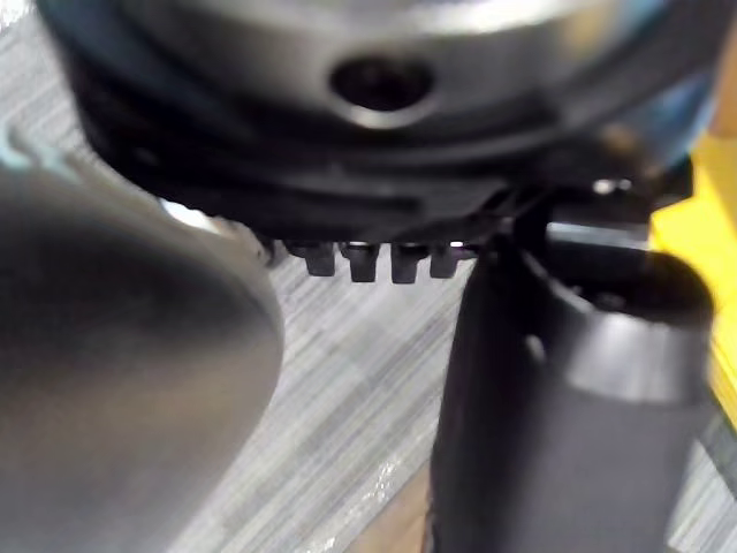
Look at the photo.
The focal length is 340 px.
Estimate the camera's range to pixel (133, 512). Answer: Looks like 14.9 cm.
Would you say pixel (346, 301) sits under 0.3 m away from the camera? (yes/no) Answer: no
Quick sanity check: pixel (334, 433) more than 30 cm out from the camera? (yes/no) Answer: yes
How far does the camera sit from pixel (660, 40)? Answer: It's roughly 3.7 cm from the lens.
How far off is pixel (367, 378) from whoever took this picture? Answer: It's 64.6 cm away.
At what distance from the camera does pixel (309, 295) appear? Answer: Approximately 60.6 cm.
